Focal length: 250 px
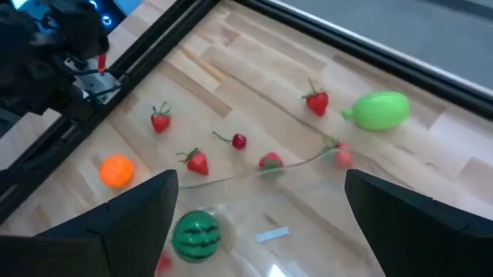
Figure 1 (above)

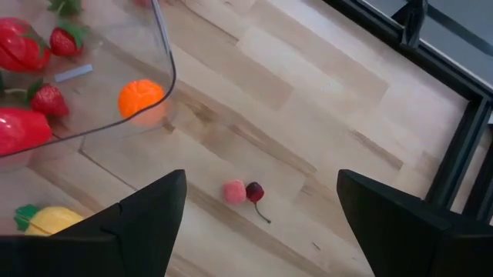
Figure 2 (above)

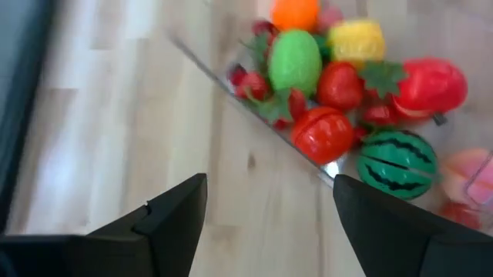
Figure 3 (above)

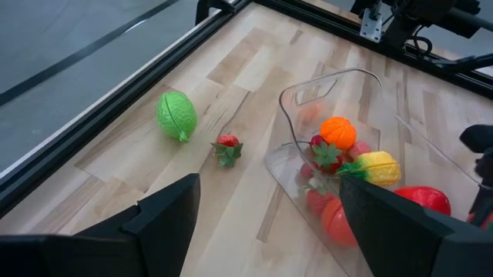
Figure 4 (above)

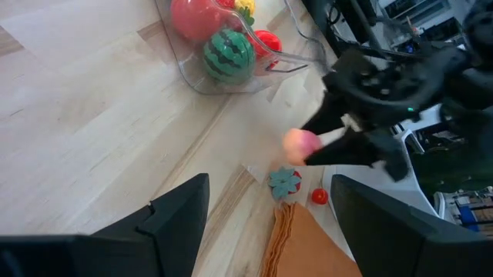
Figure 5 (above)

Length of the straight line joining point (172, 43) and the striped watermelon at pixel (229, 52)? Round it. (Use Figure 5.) Close to 2 inches.
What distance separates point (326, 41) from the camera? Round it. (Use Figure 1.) The camera is 16 inches from point (326, 41).
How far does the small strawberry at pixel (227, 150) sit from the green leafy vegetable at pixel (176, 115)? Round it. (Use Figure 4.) About 3 inches.
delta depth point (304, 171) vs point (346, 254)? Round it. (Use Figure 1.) Roughly 2 inches.
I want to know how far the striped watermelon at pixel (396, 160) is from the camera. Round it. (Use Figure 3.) The depth is 8 inches.
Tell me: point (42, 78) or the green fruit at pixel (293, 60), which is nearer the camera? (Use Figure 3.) The closer one is the green fruit at pixel (293, 60).
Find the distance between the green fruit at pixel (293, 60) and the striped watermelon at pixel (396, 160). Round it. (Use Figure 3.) Just about 5 inches.
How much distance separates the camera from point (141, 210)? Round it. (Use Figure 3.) 3 inches, roughly.
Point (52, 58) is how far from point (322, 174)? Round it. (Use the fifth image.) Roughly 14 inches.
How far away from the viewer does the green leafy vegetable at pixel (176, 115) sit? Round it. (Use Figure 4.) Looks like 12 inches.
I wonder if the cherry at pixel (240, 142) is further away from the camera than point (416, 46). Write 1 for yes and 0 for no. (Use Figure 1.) 0
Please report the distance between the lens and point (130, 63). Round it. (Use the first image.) I'd estimate 20 inches.
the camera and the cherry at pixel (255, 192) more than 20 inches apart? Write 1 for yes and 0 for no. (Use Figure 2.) 0
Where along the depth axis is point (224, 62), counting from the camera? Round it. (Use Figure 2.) Roughly 13 inches from the viewpoint.
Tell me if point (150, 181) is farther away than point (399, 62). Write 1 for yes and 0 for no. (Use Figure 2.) 0
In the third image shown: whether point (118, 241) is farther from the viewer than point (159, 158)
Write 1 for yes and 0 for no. 0
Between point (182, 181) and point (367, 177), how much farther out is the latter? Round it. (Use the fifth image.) About 6 inches.
